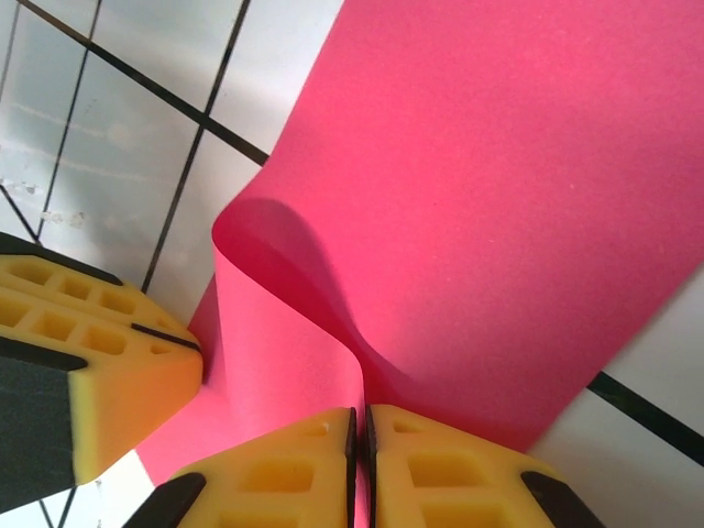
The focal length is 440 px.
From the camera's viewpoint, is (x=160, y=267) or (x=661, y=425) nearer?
(x=661, y=425)

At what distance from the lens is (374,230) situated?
10.0 centimetres

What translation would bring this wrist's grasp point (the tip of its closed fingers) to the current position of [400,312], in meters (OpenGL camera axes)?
(0.009, 0.025, -0.002)

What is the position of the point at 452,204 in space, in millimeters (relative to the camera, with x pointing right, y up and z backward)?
(21, 13, -90)

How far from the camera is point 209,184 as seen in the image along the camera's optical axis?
5.43 inches

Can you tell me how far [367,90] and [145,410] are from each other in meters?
0.101

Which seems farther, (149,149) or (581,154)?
(149,149)

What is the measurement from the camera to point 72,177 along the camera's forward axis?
197mm

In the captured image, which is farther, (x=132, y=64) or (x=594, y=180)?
(x=132, y=64)

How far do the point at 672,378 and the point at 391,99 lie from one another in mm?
77

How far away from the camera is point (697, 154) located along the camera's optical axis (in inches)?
2.64

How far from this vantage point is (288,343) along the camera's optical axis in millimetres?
110

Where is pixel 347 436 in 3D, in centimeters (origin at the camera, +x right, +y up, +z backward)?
(-0.1, -2.9, -7.4)

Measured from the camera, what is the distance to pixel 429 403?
0.091 m

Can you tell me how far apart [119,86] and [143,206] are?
2.16 inches

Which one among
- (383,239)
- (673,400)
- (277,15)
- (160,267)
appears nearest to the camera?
(673,400)

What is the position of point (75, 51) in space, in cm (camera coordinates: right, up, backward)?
(-12.8, 10.0, -19.9)

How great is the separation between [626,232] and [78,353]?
11.9 cm

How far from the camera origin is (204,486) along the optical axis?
0.061m

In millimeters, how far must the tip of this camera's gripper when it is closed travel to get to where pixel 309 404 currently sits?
19

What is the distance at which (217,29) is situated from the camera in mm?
138

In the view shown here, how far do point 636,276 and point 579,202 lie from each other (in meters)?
0.016

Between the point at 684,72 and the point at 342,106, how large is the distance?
6.8 centimetres

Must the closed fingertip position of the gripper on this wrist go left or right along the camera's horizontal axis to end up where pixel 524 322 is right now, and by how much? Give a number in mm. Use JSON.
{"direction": "right", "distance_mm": 30}

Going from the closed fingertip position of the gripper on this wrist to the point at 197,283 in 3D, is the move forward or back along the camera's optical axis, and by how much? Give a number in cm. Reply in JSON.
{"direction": "forward", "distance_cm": 4.7}

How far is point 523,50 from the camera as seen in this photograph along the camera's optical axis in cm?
8.3

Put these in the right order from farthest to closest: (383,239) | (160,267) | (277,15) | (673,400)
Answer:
1. (160,267)
2. (277,15)
3. (383,239)
4. (673,400)
